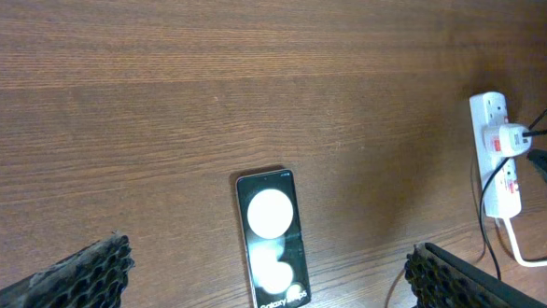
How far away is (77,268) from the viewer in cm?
7.3

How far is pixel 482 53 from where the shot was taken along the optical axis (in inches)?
20.85

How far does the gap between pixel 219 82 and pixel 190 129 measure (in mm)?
64

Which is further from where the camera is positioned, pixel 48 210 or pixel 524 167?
pixel 524 167

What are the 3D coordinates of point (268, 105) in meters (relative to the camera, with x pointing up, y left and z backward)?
(0.058, 0.006, -0.369)

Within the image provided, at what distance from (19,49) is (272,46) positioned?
25.6 cm

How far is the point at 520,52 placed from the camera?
0.573m

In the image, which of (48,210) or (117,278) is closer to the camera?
(117,278)

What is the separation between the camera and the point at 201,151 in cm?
33.5

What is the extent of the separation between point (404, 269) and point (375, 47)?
12.70 inches

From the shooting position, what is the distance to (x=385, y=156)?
431 mm

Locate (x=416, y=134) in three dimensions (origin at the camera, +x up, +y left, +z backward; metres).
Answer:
(0.029, -0.217, -0.456)

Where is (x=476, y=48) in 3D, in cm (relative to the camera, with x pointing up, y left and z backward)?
(18.7, -35.9, -52.5)

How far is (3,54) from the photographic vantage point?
274mm

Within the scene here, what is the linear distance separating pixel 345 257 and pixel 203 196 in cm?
20.2

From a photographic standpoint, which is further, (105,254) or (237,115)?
(237,115)

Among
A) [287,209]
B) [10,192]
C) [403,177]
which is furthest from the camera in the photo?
[403,177]

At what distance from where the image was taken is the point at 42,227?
10.89 inches

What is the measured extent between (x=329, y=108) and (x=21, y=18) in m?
0.339

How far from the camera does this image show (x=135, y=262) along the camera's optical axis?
0.303m

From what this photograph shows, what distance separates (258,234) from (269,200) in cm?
4.1

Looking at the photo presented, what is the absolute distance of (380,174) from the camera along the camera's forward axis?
16.73 inches

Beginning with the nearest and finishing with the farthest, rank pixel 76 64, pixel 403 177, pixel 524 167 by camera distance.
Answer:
pixel 76 64 → pixel 403 177 → pixel 524 167
